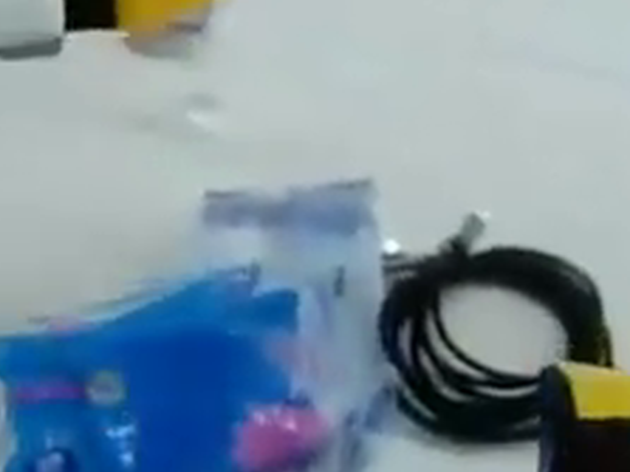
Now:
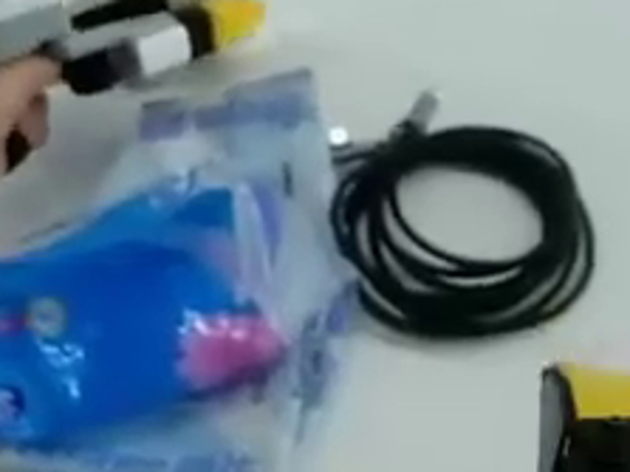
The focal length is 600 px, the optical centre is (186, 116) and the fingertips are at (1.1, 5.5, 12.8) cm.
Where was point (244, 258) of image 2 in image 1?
[304, 356]
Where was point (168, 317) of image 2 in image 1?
[225, 402]
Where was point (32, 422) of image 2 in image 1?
out of view
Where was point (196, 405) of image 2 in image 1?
out of view
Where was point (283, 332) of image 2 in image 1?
[329, 425]
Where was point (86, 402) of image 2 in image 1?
out of view
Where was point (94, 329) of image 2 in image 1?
[152, 404]
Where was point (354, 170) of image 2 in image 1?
[402, 280]
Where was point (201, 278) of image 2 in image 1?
[261, 369]
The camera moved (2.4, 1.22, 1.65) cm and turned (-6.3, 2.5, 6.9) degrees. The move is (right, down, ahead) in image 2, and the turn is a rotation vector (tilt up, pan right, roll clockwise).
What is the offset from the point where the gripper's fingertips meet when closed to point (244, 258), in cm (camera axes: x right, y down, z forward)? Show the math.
Same point in image 1: (304, 356)
Lens distortion: too large to triangulate
Estimated depth: about 20.8 cm
Right of the camera = (x - centre x) * depth / focal length = (244 - 186) * 20.8 / 600 = 2.0 cm
Down from the camera = (y - centre y) * depth / focal length = (258 - 116) * 20.8 / 600 = 4.9 cm
Offset = (right, down, depth) - fingertips = (2.0, 4.9, 20.8) - (1.1, 5.5, 12.8) = (0.9, -0.6, 8.0) cm
Is that point where the fingertips would close? no
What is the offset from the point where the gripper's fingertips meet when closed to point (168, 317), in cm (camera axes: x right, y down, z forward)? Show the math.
Same point in image 1: (225, 402)
Lens distortion: too large to triangulate
Estimated depth: about 20.4 cm
Right of the camera: about -0.7 cm
Down from the camera: about 7.1 cm
Offset = (right, down, depth) - fingertips = (-0.7, 7.1, 20.4) - (1.1, 5.5, 12.8) = (-1.8, 1.6, 7.6) cm
Is that point where the fingertips would close? no
